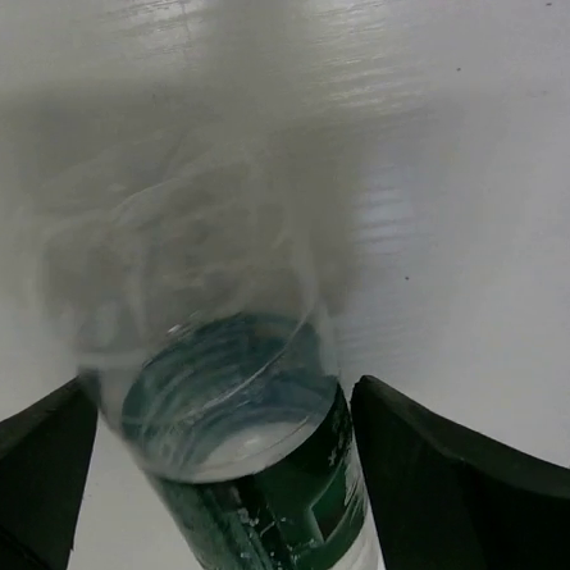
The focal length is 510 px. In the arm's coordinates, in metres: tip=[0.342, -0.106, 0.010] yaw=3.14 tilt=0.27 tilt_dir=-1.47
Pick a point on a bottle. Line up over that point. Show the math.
Bottle: at (179, 287)
Going straight down, the gripper lands at: (224, 385)
Error right in the image ≈ -0.013 m
Error up in the image ≈ 0.023 m
Image right, in the arm's axes = (cos(yaw), sin(yaw)) = (cos(3.14), sin(3.14)) = (-1.000, 0.002)
Image up, in the arm's axes = (-sin(yaw), cos(yaw)) = (-0.002, -1.000)
Move = error right × image right + error up × image up = -0.013 × (-1.000, 0.002) + 0.023 × (-0.002, -1.000) = (0.013, -0.023) m
Goal = tip + move = (0.342, -0.106) + (0.013, -0.023) = (0.355, -0.129) m
Distance to move = √(0.013² + (-0.023)²) = 0.026 m
Lined up before the move (within 0.02 m)? 0.026 ≥ 0.02, so no
